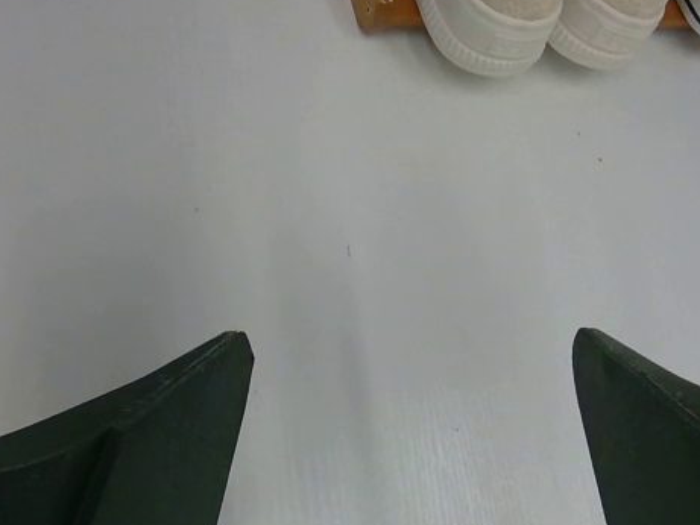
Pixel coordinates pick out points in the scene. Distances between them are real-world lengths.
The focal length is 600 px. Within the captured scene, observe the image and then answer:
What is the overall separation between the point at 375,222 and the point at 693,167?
0.869 ft

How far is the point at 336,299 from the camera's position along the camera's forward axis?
33.3 cm

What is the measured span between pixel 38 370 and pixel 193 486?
20.8cm

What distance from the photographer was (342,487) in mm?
304

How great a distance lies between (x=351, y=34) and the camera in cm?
38.6

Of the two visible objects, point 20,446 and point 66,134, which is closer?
point 20,446

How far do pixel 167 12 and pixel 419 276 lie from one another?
214mm

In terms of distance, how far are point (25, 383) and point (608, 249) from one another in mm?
347

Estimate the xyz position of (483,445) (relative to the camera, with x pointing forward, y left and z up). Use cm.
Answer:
(32.9, -7.6, -10.4)

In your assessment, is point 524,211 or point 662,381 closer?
point 662,381

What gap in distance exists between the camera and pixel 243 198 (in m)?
0.337

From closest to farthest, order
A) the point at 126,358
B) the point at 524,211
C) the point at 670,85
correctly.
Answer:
the point at 126,358, the point at 524,211, the point at 670,85

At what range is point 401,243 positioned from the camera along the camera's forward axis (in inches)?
13.87

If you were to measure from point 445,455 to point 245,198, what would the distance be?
0.593ft

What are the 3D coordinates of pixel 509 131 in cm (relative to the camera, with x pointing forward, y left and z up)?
(39.7, -10.9, 8.9)

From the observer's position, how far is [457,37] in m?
0.353

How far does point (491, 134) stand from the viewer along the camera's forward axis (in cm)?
39.2

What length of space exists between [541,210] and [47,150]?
290mm

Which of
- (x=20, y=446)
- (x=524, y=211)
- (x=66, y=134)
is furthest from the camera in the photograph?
(x=524, y=211)

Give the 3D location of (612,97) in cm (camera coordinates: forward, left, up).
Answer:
(43.0, -19.8, 12.4)

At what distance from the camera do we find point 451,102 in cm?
39.1

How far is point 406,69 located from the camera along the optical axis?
0.389 m
